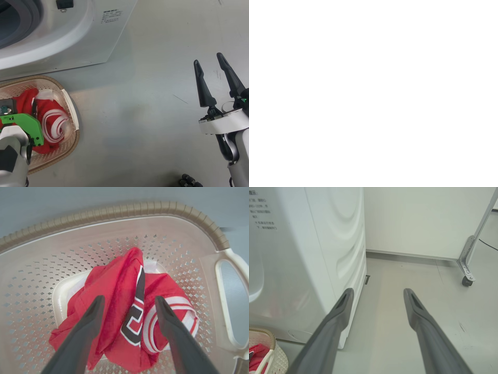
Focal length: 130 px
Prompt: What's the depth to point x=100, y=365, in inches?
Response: 8

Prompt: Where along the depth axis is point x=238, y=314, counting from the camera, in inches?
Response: 12

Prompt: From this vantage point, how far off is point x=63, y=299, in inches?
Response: 9

